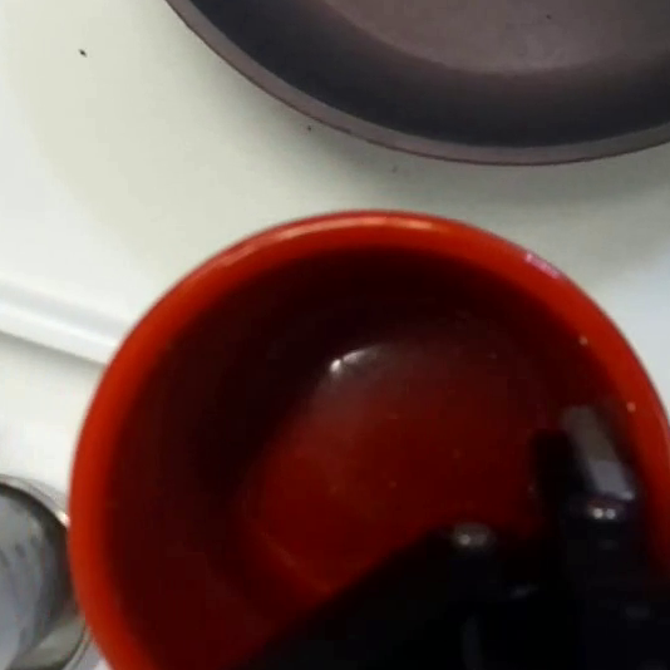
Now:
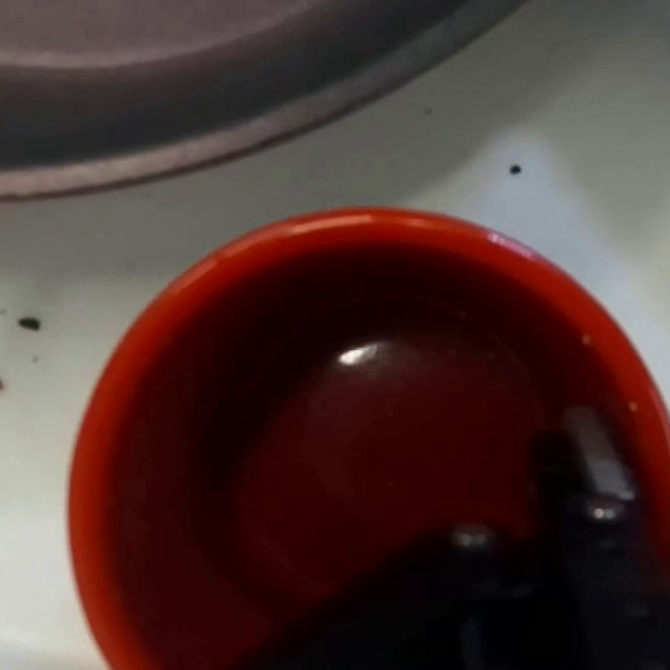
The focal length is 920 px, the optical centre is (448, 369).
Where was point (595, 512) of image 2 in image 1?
on the gripper
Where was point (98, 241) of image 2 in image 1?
[508, 182]
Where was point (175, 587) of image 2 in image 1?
moved
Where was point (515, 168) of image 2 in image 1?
out of view
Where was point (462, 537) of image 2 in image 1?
on the gripper
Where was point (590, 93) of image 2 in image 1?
out of view
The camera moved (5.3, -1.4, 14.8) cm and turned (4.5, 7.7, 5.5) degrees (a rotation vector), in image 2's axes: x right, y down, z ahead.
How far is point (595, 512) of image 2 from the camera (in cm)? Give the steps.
Same point in image 1: it moves with the camera, so can't triangulate
Depth ≈ 12.8 cm
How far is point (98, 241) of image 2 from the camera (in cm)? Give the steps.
Same point in image 1: (508, 182)
Lens distortion: small
With the camera's turn undone = (508, 182) rotated by (-4.5, -7.7, -5.5) degrees = (370, 257)
Parallax in x = 370 − 98 = 272 px
Pixels from centre = 370 − 448 = -78 px
Depth = (focal length × move right − pixels from centre × move ahead) ÷ parallax = (920 × 5.3 − (-78) × 14.8) ÷ 272 = (4876 − (-1154.4)) ÷ 272 = 6030.4 ÷ 272 = 22.2 cm
